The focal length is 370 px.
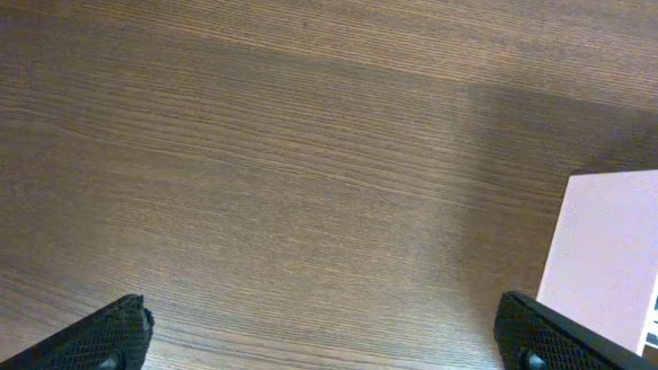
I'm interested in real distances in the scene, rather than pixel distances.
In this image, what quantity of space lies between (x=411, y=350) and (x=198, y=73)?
30.2 cm

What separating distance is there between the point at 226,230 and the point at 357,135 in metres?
0.140

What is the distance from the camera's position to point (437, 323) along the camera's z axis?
1.016 ft

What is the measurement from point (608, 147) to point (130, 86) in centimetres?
41.8

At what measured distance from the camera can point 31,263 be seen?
323mm

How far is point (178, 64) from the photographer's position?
1.059 ft

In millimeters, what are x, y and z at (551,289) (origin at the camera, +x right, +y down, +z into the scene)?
(174, 82, 286)

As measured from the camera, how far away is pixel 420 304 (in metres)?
0.310

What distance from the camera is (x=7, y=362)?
6.1cm

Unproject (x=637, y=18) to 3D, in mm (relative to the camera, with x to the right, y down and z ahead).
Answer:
(261, -141, 310)

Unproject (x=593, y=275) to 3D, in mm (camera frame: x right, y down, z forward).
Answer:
(177, 61, 245)

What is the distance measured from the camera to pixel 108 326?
0.256ft

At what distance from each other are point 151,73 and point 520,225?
1.138ft

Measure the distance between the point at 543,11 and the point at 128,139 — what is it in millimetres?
379

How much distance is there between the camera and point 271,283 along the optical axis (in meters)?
0.315

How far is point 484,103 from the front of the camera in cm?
31.3

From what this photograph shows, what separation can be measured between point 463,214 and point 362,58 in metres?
0.160

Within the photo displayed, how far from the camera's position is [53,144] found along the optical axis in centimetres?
32.5
